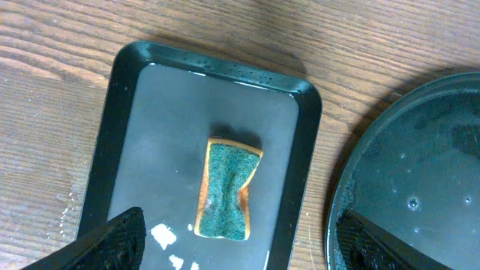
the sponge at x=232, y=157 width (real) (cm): 4
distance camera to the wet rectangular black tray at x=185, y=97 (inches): 10
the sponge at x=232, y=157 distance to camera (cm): 22
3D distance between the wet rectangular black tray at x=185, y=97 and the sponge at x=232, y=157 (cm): 8
